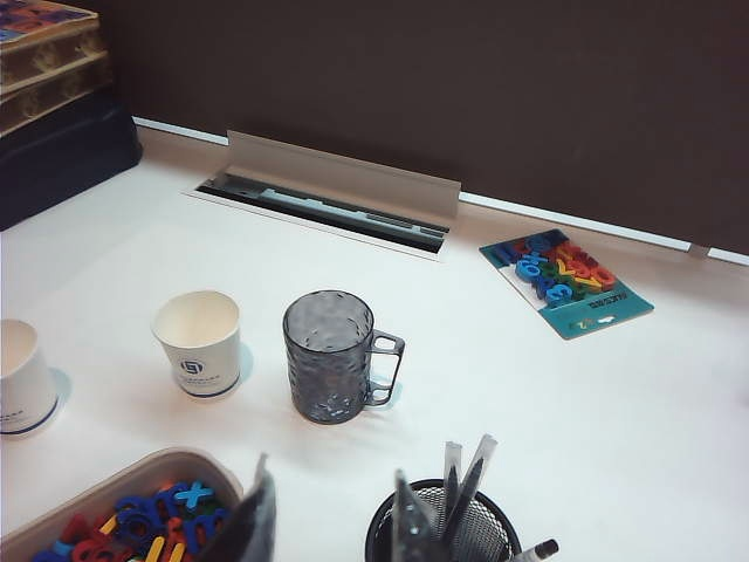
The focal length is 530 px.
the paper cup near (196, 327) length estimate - 9.4 centimetres
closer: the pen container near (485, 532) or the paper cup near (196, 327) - the pen container
